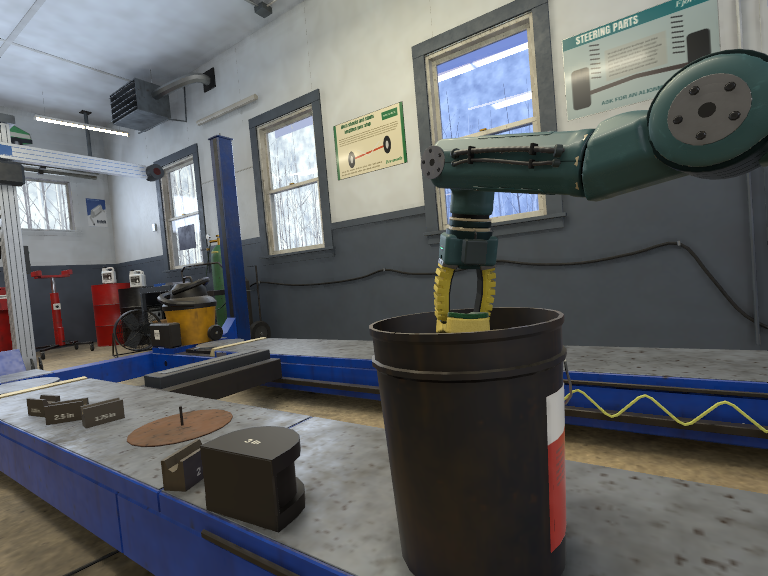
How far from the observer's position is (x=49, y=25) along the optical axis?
180.35 inches

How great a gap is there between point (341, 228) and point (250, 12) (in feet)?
8.913

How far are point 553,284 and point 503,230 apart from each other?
1.994 ft

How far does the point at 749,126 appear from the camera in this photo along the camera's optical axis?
0.300m

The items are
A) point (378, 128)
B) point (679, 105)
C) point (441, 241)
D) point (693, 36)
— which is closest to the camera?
point (679, 105)

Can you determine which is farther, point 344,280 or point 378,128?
point 344,280

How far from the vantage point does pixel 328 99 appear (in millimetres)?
4450

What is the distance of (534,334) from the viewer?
1.727 feet

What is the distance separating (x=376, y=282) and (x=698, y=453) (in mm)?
3117

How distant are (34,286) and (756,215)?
8912mm

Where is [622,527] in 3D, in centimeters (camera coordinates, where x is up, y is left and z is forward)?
(-39.7, -39.5, 67.4)

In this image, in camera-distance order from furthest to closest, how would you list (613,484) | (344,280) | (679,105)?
(344,280)
(613,484)
(679,105)

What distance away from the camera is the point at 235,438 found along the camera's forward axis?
2.809ft

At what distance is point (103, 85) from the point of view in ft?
19.592

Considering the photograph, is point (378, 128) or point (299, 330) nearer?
point (378, 128)

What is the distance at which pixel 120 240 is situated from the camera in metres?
7.378

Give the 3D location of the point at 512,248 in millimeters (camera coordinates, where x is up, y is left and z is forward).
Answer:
(336, -1093, 3462)

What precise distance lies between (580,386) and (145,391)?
1.929m

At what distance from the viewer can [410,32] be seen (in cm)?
383.9

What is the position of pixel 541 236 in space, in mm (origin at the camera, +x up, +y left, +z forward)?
(421, -1286, 3324)

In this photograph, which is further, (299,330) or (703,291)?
(299,330)

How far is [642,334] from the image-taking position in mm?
2983

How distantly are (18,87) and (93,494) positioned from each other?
729.8 centimetres
